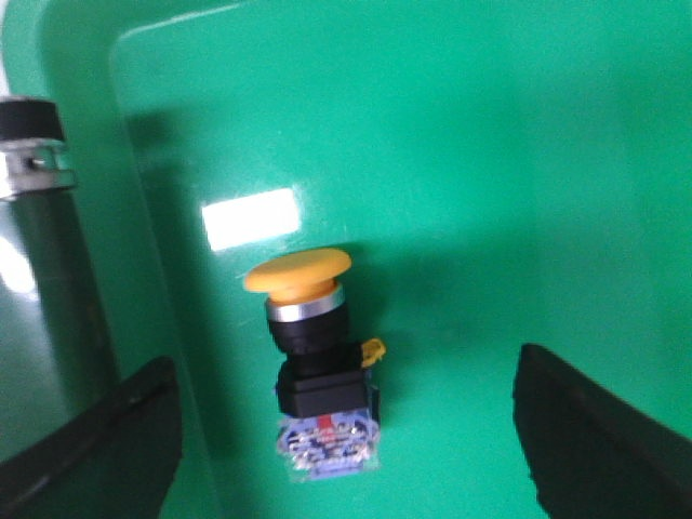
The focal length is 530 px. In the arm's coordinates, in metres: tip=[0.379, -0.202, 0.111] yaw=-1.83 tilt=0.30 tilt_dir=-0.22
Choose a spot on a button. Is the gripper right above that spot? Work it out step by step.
Button: at (311, 346)
Going straight down, the gripper lands at: (356, 313)
Offset right in the image ≈ -0.016 m
Offset up in the image ≈ -0.005 m
Image right, in the arm's axes = (cos(yaw), sin(yaw)) = (cos(-1.83), sin(-1.83)) = (-0.256, -0.967)
Image up, in the arm's axes = (-sin(yaw), cos(yaw)) = (0.967, -0.256)
Move = offset right · image right + offset up · image up = -0.016 · (-0.256, -0.967) + (-0.005) · (0.967, -0.256) = (-0.001, 0.017) m
New position = tip + move = (0.379, -0.202) + (-0.001, 0.017) = (0.378, -0.185) m
Length of the move = √((-0.001)² + 0.017²) = 0.017 m
Lined up (within 0.02 m)? 0.017 < 0.02, so yes
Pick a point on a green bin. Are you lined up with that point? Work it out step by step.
Green bin: at (454, 162)
Going straight down, the gripper lands at: (356, 313)
Offset right in the image ≈ 0.038 m
Offset up in the image ≈ 0.058 m
Image right, in the arm's axes = (cos(yaw), sin(yaw)) = (cos(-1.83), sin(-1.83)) = (-0.256, -0.967)
Image up, in the arm's axes = (-sin(yaw), cos(yaw)) = (0.967, -0.256)
Move = offset right · image right + offset up · image up = 0.038 · (-0.256, -0.967) + 0.058 · (0.967, -0.256) = (0.046, -0.052) m
New position = tip + move = (0.379, -0.202) + (0.046, -0.052) = (0.425, -0.254) m
Length of the move = √(0.046² + (-0.052)²) = 0.069 m
Lined up (within 0.02 m)? 0.069 ≥ 0.02, so no
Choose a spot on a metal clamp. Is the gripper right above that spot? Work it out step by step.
Metal clamp: at (39, 171)
Going straight down, the gripper lands at: (356, 313)
Offset right in the image ≈ -0.084 m
Offset up in the image ≈ 0.053 m
Image right, in the arm's axes = (cos(yaw), sin(yaw)) = (cos(-1.83), sin(-1.83)) = (-0.256, -0.967)
Image up, in the arm's axes = (-sin(yaw), cos(yaw)) = (0.967, -0.256)
Move = offset right · image right + offset up · image up = -0.084 · (-0.256, -0.967) + 0.053 · (0.967, -0.256) = (0.073, 0.068) m
New position = tip + move = (0.379, -0.202) + (0.073, 0.068) = (0.452, -0.134) m
Length of the move = √(0.073² + 0.068²) = 0.100 m
Lined up (within 0.02 m)? 0.100 ≥ 0.02, so no
